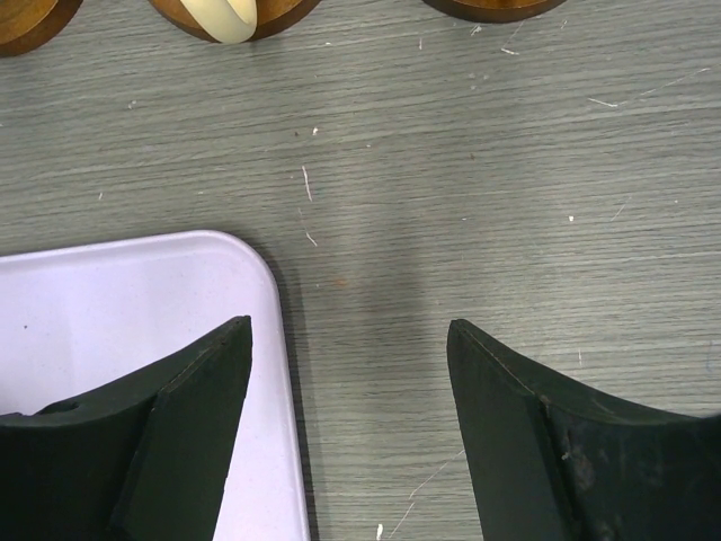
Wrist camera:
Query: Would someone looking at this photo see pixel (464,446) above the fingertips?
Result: no
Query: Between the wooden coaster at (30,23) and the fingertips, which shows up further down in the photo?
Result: the fingertips
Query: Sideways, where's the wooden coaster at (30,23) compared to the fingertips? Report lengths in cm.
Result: left 15 cm
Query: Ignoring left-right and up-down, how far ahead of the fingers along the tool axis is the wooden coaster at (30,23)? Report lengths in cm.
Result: around 15 cm
